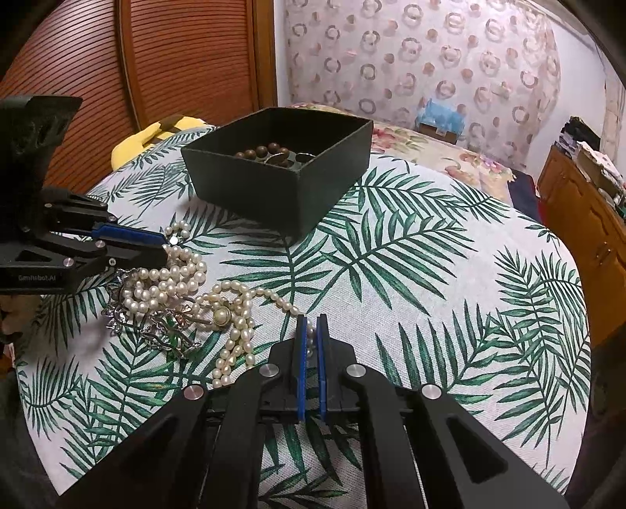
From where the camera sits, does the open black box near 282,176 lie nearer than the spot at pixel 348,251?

Yes

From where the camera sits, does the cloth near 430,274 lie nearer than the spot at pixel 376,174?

Yes

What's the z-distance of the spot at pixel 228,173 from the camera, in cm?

Close to 15.9 cm.

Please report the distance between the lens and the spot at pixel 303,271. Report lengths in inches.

Maybe 6.1 in.

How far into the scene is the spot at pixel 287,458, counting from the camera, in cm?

The spot at pixel 287,458 sits about 8.6 cm away.

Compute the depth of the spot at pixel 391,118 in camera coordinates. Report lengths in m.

It's roughly 1.667 m from the lens.

